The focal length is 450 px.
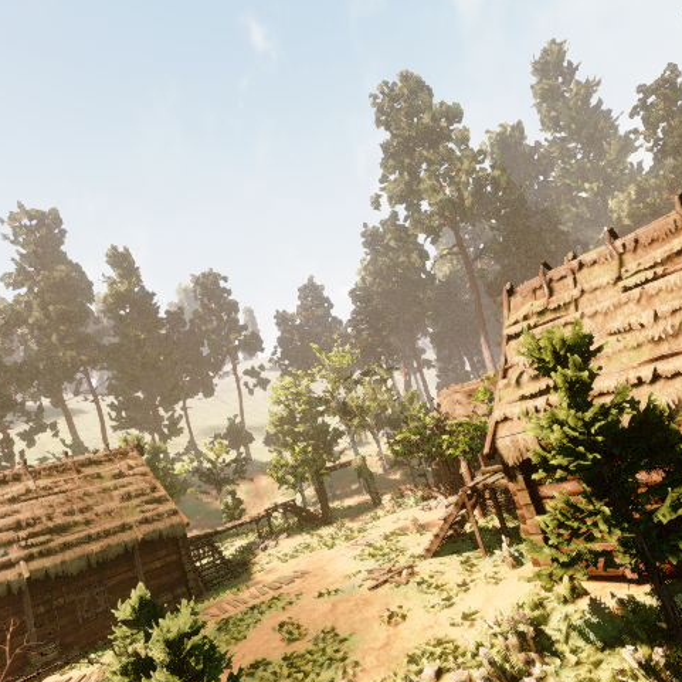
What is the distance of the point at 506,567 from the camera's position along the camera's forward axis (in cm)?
1232

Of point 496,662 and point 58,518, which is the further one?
point 58,518

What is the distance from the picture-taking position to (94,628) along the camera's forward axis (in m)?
16.7

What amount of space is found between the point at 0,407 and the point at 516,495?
4740 cm

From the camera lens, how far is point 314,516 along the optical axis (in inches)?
1098

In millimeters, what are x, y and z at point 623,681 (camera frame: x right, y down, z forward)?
(4801, 5799, 7306)

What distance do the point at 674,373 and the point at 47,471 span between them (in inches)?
944

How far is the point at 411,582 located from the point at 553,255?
58541 millimetres

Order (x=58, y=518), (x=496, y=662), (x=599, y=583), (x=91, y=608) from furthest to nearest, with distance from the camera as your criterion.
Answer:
(x=58, y=518) → (x=91, y=608) → (x=599, y=583) → (x=496, y=662)

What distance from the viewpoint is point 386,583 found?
45.7ft

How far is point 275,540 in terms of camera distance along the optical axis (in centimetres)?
2505

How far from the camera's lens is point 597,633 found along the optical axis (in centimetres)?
864

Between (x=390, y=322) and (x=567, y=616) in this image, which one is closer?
(x=567, y=616)

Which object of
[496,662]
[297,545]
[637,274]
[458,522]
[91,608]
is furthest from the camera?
[297,545]

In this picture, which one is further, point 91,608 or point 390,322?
point 390,322

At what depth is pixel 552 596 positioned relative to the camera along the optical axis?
10123mm

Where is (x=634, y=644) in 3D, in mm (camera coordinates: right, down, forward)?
(5400, 5596, 7965)

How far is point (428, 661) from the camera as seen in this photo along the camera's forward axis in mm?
9688

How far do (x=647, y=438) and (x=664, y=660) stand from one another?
350cm

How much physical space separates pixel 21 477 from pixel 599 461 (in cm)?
2285

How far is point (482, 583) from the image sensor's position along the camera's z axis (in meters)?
11.9

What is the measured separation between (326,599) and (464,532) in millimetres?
5682

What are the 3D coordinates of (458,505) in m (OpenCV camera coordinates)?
(3.76, 5.30, 14.16)
